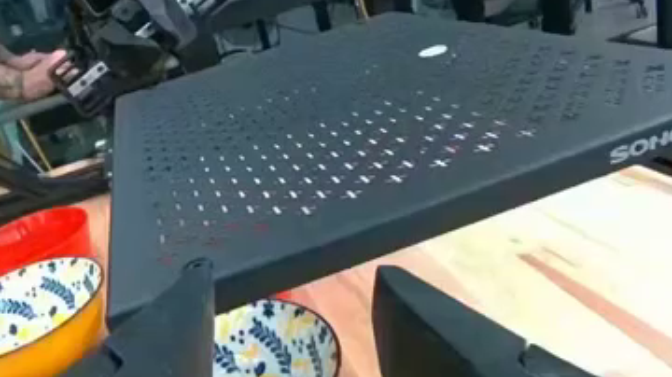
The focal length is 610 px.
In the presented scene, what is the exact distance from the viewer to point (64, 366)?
35.5 cm

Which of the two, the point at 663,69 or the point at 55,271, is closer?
the point at 663,69

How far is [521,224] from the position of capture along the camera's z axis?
45.7cm

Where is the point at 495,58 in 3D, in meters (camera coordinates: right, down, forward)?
(0.074, -0.062, 0.305)

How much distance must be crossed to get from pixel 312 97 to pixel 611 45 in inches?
5.31

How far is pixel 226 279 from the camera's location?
0.176 m

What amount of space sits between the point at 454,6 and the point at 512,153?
101.54 inches

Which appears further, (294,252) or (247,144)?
(247,144)

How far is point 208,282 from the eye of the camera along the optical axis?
0.098 metres

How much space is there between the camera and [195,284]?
0.095 metres

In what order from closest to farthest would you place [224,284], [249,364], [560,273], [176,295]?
[176,295], [224,284], [249,364], [560,273]

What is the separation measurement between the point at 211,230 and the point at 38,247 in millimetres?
392

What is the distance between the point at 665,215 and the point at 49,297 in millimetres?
428

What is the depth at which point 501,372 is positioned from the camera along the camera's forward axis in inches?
2.80

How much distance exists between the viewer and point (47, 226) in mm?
534

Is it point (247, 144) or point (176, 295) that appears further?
point (247, 144)

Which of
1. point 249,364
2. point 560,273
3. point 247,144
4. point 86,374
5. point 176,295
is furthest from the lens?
point 560,273

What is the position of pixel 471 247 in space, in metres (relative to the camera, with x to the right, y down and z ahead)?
(0.092, 0.041, 0.445)

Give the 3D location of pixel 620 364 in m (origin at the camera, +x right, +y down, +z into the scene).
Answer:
(0.137, 0.087, 0.323)

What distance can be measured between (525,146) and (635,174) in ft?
1.050

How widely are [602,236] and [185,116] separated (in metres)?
0.281

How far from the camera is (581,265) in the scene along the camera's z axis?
400 mm

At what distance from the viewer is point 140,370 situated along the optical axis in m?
0.066
